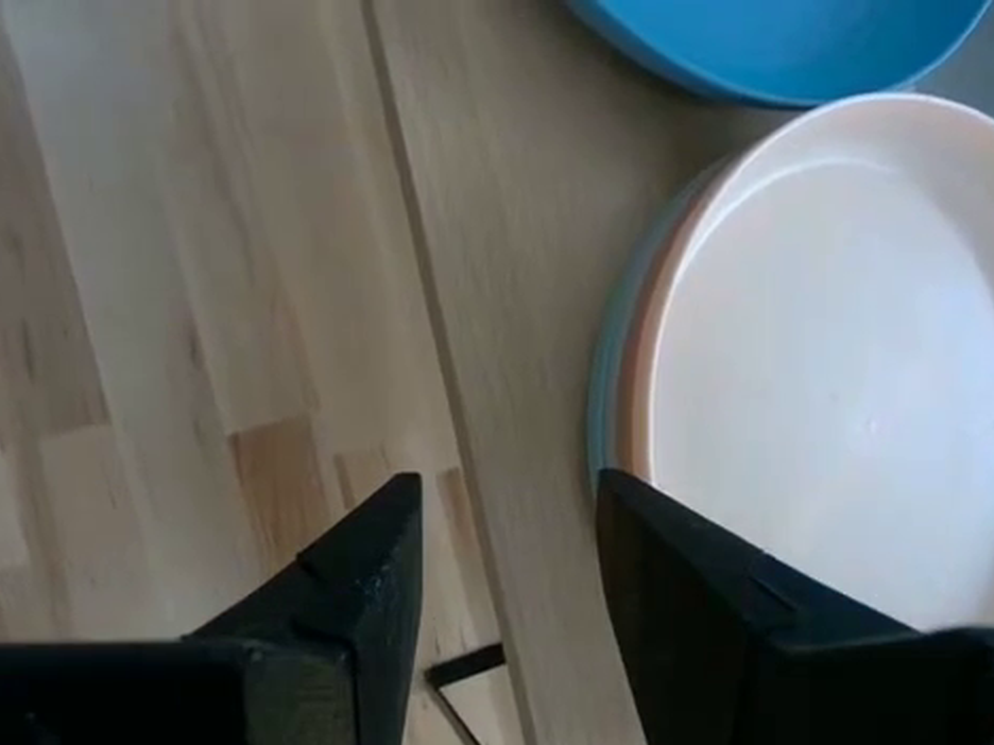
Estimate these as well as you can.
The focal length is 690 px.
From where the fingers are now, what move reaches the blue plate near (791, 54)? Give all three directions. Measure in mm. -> The end effector reaches the blue plate near (791, 54) with its fingertips after moving 96 mm to the right, 77 mm up and 140 mm forward.
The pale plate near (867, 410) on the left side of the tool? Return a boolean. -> false
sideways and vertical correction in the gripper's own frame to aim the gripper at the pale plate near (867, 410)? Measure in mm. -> To line the gripper up with the pale plate near (867, 410) in its own frame, it should move 117 mm to the right and 25 mm down.
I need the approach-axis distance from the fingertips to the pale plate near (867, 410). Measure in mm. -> Measured along the approach axis, the fingertips are short of the pale plate near (867, 410) by 97 mm.
